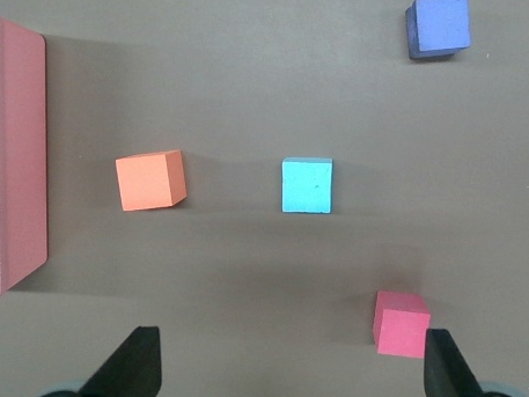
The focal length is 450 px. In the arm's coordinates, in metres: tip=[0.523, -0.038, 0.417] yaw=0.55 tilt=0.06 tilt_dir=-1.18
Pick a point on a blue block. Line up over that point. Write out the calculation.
Blue block: at (308, 176)
Spot straight below the gripper: (317, 175)
Gap right in the picture ~ -0.011 m
Gap up in the picture ~ 0.000 m
Picture right, in the arm's axes = (cos(yaw), sin(yaw)) = (cos(0.55), sin(0.55)) = (0.853, 0.523)
Picture up, in the arm's axes = (-sin(yaw), cos(yaw)) = (-0.523, 0.853)
Move = gap right * picture right + gap up * picture up = -0.011 * (0.853, 0.523) + 0.000 * (-0.523, 0.853) = (-0.009, -0.006) m
New position = tip + move = (0.523, -0.038) + (-0.009, -0.006) = (0.514, -0.044) m
Length of the move = sqrt((-0.009)**2 + (-0.006)**2) = 0.011 m
Lined up before moving (within 0.02 m)? 0.011 < 0.02, so yes
